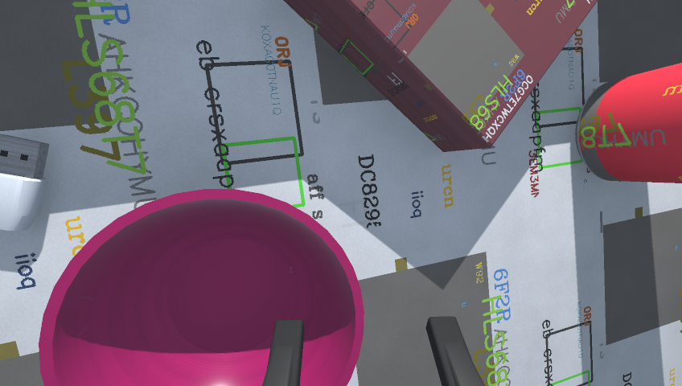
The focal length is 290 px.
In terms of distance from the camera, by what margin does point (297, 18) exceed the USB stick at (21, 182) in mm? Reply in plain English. Along the depth axis, point (297, 18) lies beyond the USB stick at (21, 182) by 25 mm.
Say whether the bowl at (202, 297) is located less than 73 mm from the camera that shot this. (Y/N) N.
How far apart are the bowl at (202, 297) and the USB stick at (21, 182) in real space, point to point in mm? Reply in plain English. In the real scene, the bowl at (202, 297) and the USB stick at (21, 182) are separated by 68 mm, point to point.
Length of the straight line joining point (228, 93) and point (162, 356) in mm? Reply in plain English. The 3D distance between point (228, 93) and point (162, 356) comes to 101 mm.
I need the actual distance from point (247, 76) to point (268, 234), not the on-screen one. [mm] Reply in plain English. The actual distance between point (247, 76) and point (268, 234) is close to 62 mm.
